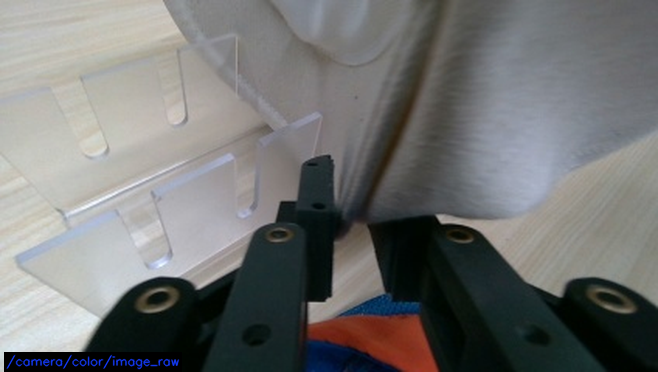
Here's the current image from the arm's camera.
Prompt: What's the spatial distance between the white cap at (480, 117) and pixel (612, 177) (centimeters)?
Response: The 3D distance between the white cap at (480, 117) and pixel (612, 177) comes to 24.4 cm.

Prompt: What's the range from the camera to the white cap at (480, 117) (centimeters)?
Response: Seen from the camera, the white cap at (480, 117) lies at a depth of 6.5 cm.

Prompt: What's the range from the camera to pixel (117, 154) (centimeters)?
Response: Along the camera's viewing axis, pixel (117, 154) is 16.2 cm out.

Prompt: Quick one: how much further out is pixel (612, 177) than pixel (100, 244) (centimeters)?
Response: Relative to the camera, pixel (612, 177) is deeper than pixel (100, 244) by 13.1 cm.

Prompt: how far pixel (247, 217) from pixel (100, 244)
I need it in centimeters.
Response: The distance separating pixel (247, 217) and pixel (100, 244) is roughly 6.0 cm.

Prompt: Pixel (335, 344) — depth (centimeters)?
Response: In this image, the depth of pixel (335, 344) is roughly 9.9 cm.

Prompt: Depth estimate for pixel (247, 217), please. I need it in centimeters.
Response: The depth of pixel (247, 217) is 15.5 cm.

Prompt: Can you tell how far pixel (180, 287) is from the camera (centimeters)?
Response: The camera is separated from pixel (180, 287) by 6.2 cm.

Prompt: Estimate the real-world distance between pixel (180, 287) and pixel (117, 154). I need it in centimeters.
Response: Measured in 3D, the distance from pixel (180, 287) to pixel (117, 154) is 12.9 cm.

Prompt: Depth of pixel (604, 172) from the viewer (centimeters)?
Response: From the viewpoint of this photo, pixel (604, 172) is 23.9 cm away.

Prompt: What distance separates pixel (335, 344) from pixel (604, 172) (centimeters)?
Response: The distance separating pixel (335, 344) and pixel (604, 172) is roughly 24.7 cm.

